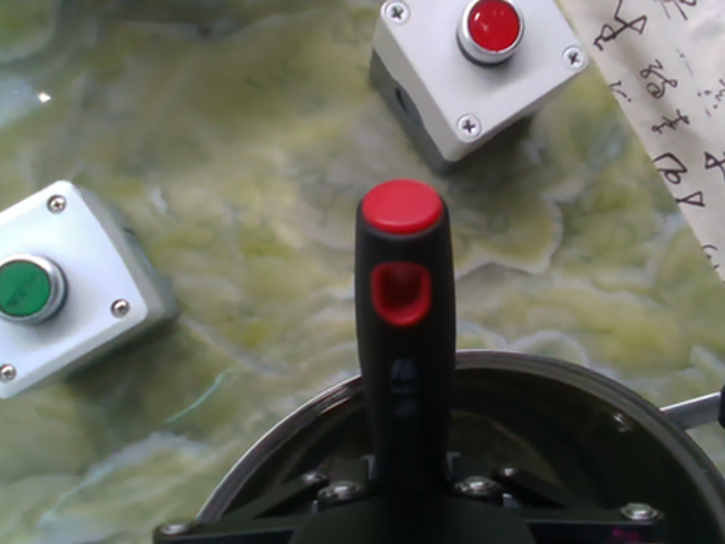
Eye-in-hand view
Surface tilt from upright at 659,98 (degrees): 34
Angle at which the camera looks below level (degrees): 85
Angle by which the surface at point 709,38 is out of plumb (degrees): 87
